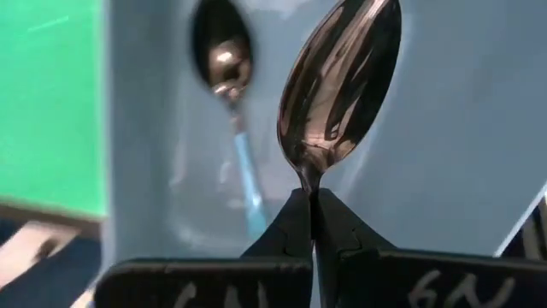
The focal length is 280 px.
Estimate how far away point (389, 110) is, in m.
0.20
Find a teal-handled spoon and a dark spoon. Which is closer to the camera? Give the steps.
Teal-handled spoon: pixel (224, 60), depth ≈ 18.5 cm
Dark spoon: pixel (341, 81), depth ≈ 9.4 cm
Comparison: 9.4 < 18.5
Closer: dark spoon
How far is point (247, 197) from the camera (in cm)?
23.8
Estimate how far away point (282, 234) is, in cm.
6.9
